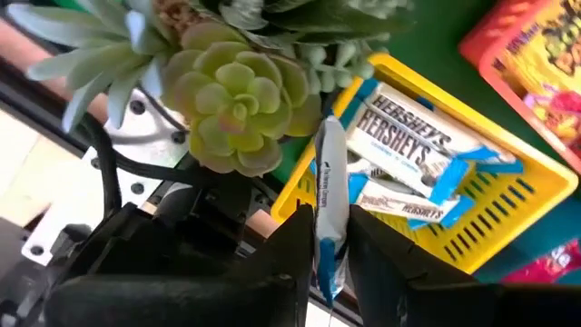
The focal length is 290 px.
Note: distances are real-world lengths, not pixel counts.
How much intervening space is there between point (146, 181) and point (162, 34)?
0.392 ft

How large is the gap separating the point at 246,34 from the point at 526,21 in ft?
0.42

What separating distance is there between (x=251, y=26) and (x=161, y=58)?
3.8 cm

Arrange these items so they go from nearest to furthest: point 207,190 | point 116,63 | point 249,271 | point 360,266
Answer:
point 249,271 < point 360,266 < point 116,63 < point 207,190

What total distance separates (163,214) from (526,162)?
0.22m

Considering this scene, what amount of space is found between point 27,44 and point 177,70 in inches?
5.22

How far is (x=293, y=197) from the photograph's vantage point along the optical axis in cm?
19.6

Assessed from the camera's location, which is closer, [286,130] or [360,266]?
[360,266]

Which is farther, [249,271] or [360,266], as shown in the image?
[360,266]

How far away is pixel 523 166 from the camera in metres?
0.19

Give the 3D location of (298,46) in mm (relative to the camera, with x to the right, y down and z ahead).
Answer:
(2, -50, 124)

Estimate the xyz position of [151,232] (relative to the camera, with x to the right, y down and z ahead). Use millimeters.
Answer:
(-53, 25, 108)

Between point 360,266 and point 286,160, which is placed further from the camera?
point 286,160

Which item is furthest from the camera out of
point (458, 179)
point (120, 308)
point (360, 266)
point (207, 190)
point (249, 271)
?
point (458, 179)

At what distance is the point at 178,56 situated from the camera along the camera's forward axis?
113 mm

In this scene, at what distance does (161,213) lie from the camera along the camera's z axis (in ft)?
0.50

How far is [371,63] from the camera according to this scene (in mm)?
134

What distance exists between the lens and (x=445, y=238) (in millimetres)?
228

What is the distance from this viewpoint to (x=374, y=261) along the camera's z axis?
6.9 centimetres

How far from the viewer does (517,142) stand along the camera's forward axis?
15.8 centimetres

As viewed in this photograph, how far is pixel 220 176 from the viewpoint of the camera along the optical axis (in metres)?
0.17

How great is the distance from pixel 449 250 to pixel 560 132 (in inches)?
4.22

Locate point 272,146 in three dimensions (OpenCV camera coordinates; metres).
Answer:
(-0.009, -0.009, 0.135)
